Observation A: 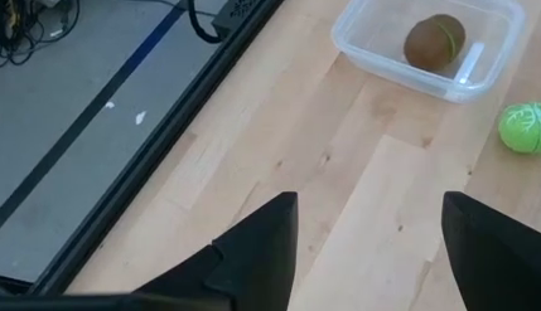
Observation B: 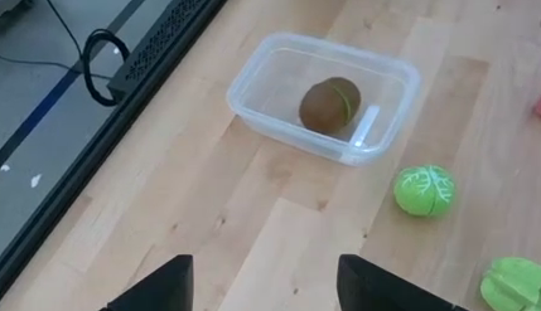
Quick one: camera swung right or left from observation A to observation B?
right
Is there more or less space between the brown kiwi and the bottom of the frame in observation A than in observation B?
more
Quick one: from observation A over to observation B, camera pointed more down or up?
up
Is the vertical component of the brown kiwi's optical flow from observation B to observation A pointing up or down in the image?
up
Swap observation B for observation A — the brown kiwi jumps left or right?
right
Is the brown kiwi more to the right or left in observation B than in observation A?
left
